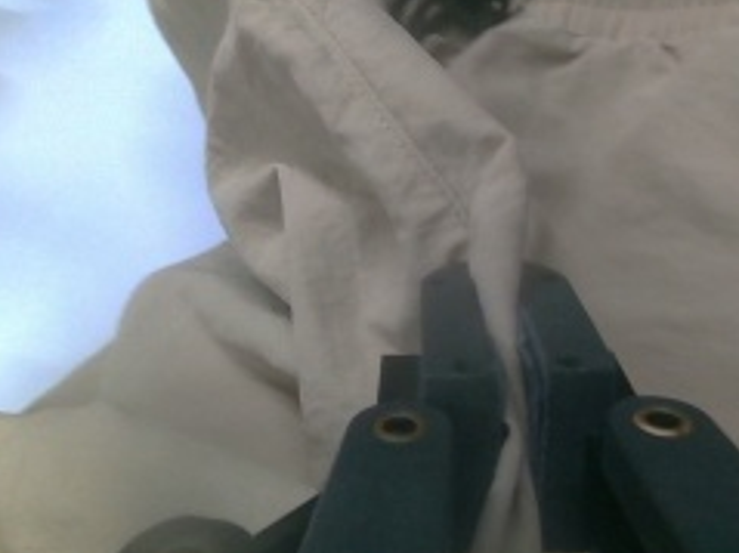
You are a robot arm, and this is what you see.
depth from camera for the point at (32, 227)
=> Approximately 308 mm.
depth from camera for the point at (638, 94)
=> Approximately 239 mm.
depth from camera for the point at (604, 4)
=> Approximately 262 mm.
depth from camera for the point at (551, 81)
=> Approximately 253 mm.
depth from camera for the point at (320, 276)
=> Approximately 154 mm.
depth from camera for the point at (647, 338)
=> Approximately 186 mm.
